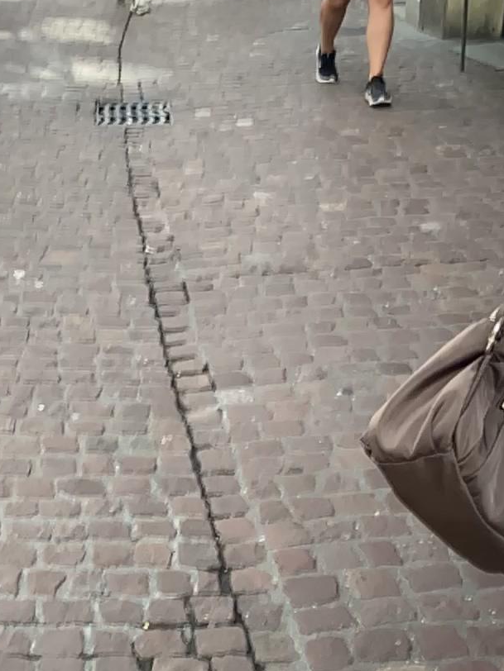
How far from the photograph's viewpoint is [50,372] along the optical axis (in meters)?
3.71

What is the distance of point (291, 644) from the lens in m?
2.53

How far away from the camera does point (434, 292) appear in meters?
4.38

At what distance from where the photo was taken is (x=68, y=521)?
293cm

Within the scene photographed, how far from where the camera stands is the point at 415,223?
16.7ft

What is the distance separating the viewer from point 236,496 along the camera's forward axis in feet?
10.1

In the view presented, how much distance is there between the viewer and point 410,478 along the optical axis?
3.91ft

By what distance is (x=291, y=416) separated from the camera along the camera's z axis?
350cm
